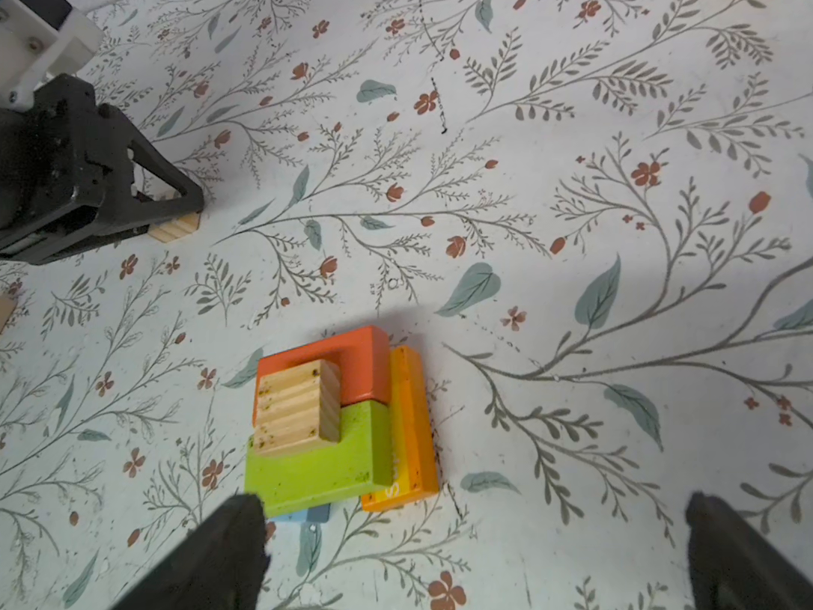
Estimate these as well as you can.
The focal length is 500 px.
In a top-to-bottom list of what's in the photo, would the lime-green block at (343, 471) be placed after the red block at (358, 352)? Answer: yes
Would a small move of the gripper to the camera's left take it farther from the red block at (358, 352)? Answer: no
